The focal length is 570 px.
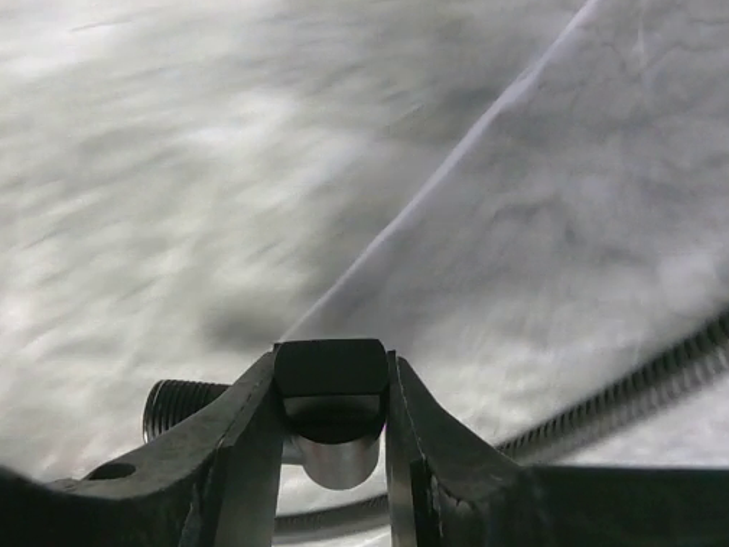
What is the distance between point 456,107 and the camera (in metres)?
0.112

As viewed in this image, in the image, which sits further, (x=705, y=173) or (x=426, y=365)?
(x=426, y=365)

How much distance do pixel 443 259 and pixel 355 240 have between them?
0.076ft

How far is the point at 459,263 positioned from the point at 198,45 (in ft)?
0.259

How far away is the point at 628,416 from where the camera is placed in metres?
0.198

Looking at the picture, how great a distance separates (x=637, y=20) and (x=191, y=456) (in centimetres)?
10.1

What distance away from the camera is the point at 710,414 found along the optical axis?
7.81 inches

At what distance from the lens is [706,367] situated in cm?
17.3

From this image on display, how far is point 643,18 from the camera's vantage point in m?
0.098

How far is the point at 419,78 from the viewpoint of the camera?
0.108 metres

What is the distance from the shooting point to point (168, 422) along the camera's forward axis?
0.490 ft

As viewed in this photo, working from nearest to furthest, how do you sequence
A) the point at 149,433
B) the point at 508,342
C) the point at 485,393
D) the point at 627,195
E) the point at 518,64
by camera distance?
the point at 518,64, the point at 627,195, the point at 149,433, the point at 508,342, the point at 485,393

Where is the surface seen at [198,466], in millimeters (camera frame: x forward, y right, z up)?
(75, -22, -26)

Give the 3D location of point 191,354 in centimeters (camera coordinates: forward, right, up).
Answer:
(18.5, -5.7, -2.7)

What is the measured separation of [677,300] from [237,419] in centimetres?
12.2

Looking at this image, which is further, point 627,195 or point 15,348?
point 15,348

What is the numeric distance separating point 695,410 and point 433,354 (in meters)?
0.098

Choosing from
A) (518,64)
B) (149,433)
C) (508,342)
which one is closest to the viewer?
(518,64)

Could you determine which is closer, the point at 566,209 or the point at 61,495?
the point at 61,495

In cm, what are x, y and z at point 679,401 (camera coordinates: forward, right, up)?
(19.0, 10.6, -4.3)

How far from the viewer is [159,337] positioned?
7.01 inches

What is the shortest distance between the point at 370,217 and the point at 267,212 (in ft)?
0.080

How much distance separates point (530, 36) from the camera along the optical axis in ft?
0.333
